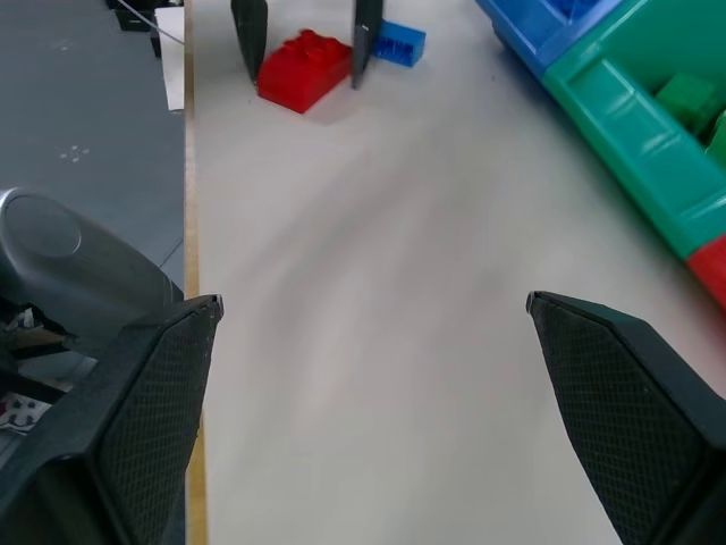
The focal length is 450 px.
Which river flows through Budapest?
The Danube
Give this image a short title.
Robot Grippers at a Block Table
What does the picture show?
A robot gripper's open jaws over a white table, with another gripper around a red block, a blue block beside it, and colored bins at the right.
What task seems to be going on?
Picking up toy blocks, perhaps to sort them
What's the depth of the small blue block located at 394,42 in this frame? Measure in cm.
27.1
